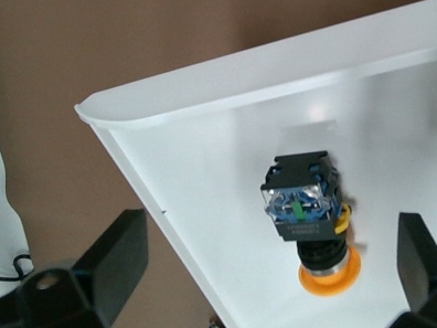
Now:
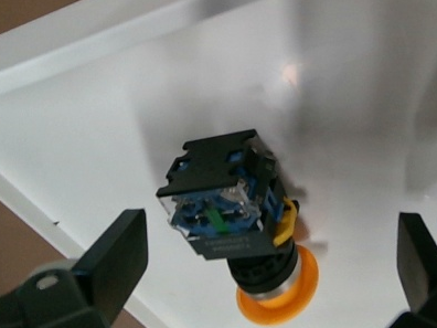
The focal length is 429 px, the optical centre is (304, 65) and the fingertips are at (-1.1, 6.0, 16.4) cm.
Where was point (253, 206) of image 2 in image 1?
[326, 202]
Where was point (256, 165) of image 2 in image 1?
[328, 174]
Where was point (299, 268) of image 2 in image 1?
[347, 258]
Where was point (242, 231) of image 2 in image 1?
[315, 219]
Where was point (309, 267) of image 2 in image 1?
[354, 259]
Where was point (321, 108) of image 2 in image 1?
[375, 140]
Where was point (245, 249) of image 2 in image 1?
[315, 233]
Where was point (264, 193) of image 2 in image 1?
[331, 195]
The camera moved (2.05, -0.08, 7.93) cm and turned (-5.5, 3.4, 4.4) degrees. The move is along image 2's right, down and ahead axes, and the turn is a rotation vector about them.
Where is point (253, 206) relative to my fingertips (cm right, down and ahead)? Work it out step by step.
Same point in image 1: (326, 202)
Lens distortion: small
With the camera's turn undone = (326, 202) rotated by (5.5, -3.4, -4.4) degrees = (309, 157)
Shift in x = 309 - 253 = 56 px
Pixels from centre = 309 - 304 = 5 px
Depth = (focal length * move right - pixels from centre * move ahead) / shift = (429 * 2.05 - 5 * 7.93) / 56 = (879.45 - 39.65) / 56 = 839.8 / 56 = 15.0 cm
Right of the camera = (x - centre x) * depth / focal length = (253 - 304) * 15.0 / 429 = -1.8 cm
Down from the camera = (y - centre y) * depth / focal length = (206 - 65) * 15.0 / 429 = 4.9 cm
From the fingertips = (right, down, depth) - fingertips = (-1.8, 4.9, 15.0) - (-1.1, 6.0, 16.4) = (-0.7, -1.1, -1.4) cm
If I closed now, would that point be between the fingertips? maybe
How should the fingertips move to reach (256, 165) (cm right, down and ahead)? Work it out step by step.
Same point in image 1: (328, 174)
Lens distortion: small
With the camera's turn undone = (328, 174) rotated by (5.5, -3.4, -4.4) degrees = (309, 130)
Shift in x = 309 - 256 = 53 px
Pixels from centre = 309 - 304 = 5 px
Depth = (focal length * move right - pixels from centre * move ahead) / shift = (429 * 2.05 - 5 * 7.93) / 53 = (879.45 - 39.65) / 53 = 839.8 / 53 = 15.8 cm
Right of the camera = (x - centre x) * depth / focal length = (256 - 304) * 15.8 / 429 = -1.8 cm
Down from the camera = (y - centre y) * depth / focal length = (165 - 65) * 15.8 / 429 = 3.7 cm
From the fingertips = (right, down, depth) - fingertips = (-1.8, 3.7, 15.8) - (-1.1, 6.0, 16.4) = (-0.7, -2.3, -0.6) cm
If I closed now, would that point be between the fingertips? no
